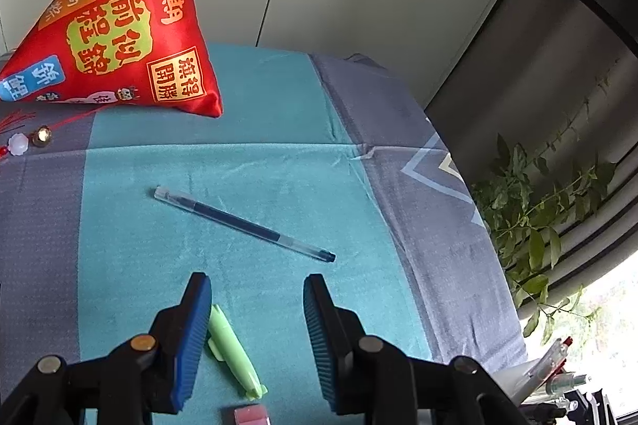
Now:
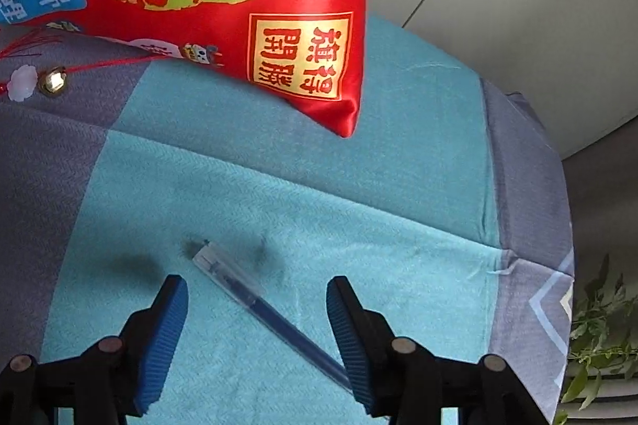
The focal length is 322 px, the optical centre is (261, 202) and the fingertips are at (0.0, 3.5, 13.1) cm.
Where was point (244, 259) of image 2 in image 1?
[182, 188]
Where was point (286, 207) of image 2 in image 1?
[195, 157]
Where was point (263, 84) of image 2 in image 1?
[163, 100]
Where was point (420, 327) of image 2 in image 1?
[308, 200]
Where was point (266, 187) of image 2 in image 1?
[180, 151]
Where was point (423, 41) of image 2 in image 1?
[262, 48]
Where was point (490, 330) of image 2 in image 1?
[373, 193]
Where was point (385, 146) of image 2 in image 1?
[248, 112]
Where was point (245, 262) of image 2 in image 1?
[183, 190]
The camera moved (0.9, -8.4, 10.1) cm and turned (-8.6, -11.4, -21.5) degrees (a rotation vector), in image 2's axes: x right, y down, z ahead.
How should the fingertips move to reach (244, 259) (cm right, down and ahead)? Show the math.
Match in image 1: (182, 188)
Lens distortion: small
Corrected for the turn = (182, 188) rotated by (8.6, 11.4, 21.5) degrees = (265, 125)
Shift in y = 125 - 259 = -134 px
Pixels from centre = 125 - 202 = -77 px
Depth = (focal length · move down - pixels from centre · move ahead) / shift = (322 · (-8.4) - (-77) · 10.1) / (-134) = (-2704.8 - (-777.7)) / (-134) = -1927.1 / (-134) = 14.4 cm
Right of the camera = (x - centre x) · depth / focal length = (244 - 261) · 14.4 / 322 = -0.8 cm
Down from the camera = (y - centre y) · depth / focal length = (259 - 202) · 14.4 / 322 = 2.5 cm
Offset = (right, down, depth) - fingertips = (-0.8, 2.5, 14.4) - (0.0, 3.5, 13.1) = (-0.8, -1.0, 1.3) cm
Would the fingertips close on that exact spot? maybe
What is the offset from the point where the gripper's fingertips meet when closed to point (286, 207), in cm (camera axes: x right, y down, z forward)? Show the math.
Match in image 1: (195, 157)
Lens distortion: small
Corrected for the turn = (195, 157) rotated by (8.6, 11.4, 21.5) degrees = (288, 99)
Shift in y = 99 - 207 = -108 px
Pixels from centre = 99 - 202 = -103 px
Depth = (focal length · move down - pixels from centre · move ahead) / shift = (322 · (-8.4) - (-103) · 10.1) / (-108) = (-2704.8 - (-1040.3)) / (-108) = -1664.5 / (-108) = 15.4 cm
Right of the camera = (x - centre x) · depth / focal length = (286 - 261) · 15.4 / 322 = 1.2 cm
Down from the camera = (y - centre y) · depth / focal length = (207 - 202) · 15.4 / 322 = 0.2 cm
Offset = (right, down, depth) - fingertips = (1.2, 0.2, 15.4) - (0.0, 3.5, 13.1) = (1.2, -3.3, 2.3) cm
Would the fingertips close on that exact spot? no
